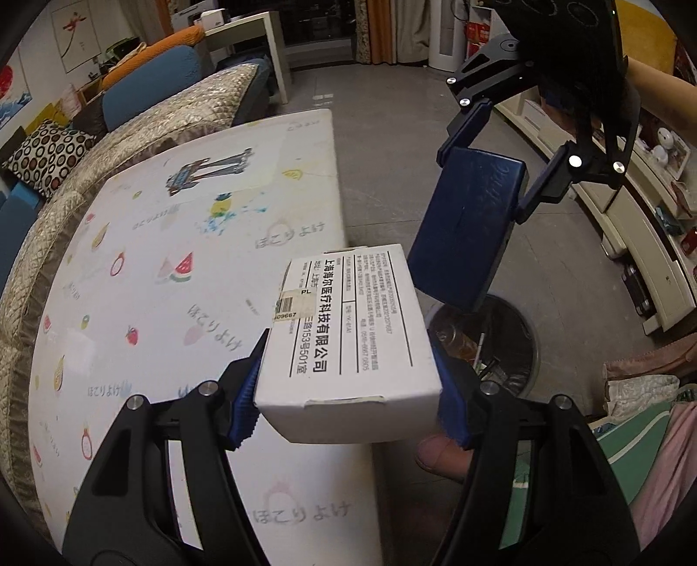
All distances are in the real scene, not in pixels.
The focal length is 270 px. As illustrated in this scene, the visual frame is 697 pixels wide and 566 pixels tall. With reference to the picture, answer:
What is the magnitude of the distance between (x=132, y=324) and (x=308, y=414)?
320mm

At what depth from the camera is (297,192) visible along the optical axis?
34.7 cm

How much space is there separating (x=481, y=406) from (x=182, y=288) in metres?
0.321

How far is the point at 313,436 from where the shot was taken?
0.086 meters

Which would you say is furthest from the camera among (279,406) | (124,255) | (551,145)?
(551,145)

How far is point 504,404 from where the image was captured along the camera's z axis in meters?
0.062

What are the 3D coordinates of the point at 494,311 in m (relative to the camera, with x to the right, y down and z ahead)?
(0.285, 0.077, 0.475)

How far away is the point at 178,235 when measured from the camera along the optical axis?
0.328 meters

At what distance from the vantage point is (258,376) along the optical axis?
0.276 feet

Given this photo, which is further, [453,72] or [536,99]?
[453,72]

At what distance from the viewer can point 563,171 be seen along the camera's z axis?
9.9 cm

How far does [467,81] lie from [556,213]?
1.102 m

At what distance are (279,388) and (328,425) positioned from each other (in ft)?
0.069

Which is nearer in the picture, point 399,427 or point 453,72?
point 399,427

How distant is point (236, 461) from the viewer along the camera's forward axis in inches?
6.89

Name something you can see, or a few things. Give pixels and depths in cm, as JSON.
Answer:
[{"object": "bin", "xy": [519, 344], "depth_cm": 43.9}, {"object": "table", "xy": [174, 261], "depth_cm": 30.2}, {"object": "white box", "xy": [349, 340], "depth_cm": 9.3}]

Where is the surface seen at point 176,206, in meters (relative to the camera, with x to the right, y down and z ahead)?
(-0.287, -0.108, 0.367)

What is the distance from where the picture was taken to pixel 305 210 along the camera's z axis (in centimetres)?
32.6
